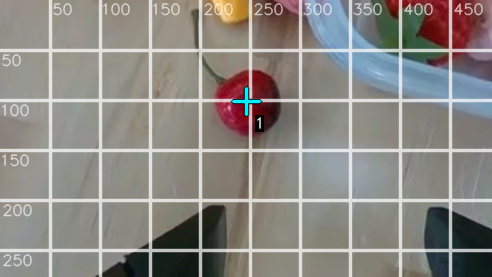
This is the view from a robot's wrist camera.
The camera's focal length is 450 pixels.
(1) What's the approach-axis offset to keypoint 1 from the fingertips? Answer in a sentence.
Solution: The forward offset of keypoint 1 from the gripper's fingertips along the gripper's pointing direction is 2.2 inches.
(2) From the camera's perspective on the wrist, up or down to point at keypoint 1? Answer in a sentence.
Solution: In the wrist camera image, pointing straight at keypoint 1 requires the gripper to move up.
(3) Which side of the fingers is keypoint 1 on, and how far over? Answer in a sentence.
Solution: The left/right displacement of keypoint 1 relative to the tool tip is 1.0 inches to the left.
